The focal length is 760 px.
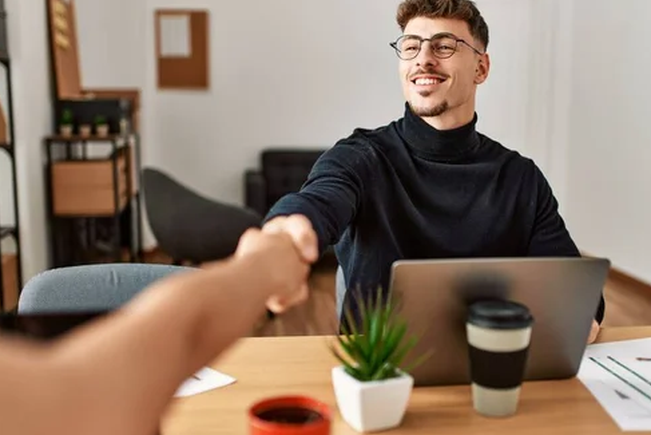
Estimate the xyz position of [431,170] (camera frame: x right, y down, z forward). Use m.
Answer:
(0.25, -0.11, 1.78)

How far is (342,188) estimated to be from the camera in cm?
160

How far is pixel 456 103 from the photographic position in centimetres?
178

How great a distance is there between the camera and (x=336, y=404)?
1141 mm

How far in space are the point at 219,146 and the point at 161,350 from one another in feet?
19.8

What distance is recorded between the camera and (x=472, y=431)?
105cm

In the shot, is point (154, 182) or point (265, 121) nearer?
point (154, 182)

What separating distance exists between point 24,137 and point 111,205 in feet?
1.86

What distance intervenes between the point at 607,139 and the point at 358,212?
442cm

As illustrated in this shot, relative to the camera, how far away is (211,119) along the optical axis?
6.44 metres

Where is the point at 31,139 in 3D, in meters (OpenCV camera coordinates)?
(-1.49, -0.39, 3.93)

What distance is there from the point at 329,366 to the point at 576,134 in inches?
214

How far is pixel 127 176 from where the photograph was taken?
4972 millimetres

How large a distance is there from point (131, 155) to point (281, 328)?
1.91 m

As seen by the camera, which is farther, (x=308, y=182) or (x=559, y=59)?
(x=559, y=59)

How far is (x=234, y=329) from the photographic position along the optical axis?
622mm

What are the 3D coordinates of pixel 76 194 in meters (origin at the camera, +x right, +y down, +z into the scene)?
(-1.33, -0.12, 4.12)

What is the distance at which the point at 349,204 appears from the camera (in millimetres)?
1545

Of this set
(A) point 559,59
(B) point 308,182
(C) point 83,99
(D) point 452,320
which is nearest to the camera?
(D) point 452,320

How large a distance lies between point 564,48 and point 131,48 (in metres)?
3.58

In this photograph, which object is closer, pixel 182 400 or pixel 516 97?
pixel 182 400

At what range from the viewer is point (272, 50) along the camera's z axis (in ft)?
21.0

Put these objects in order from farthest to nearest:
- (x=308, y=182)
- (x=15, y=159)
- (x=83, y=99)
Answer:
1. (x=83, y=99)
2. (x=15, y=159)
3. (x=308, y=182)
